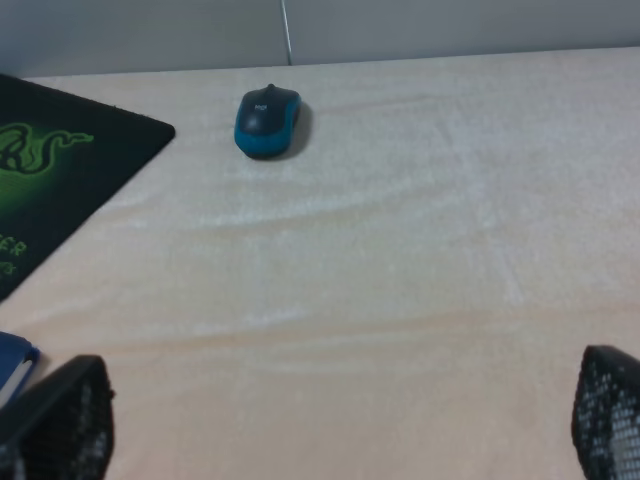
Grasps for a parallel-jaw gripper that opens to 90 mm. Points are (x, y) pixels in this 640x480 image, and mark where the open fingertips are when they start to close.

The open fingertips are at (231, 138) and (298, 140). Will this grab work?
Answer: Yes

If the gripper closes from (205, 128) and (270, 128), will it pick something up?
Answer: No

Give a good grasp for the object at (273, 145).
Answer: [[233, 124], [306, 127]]

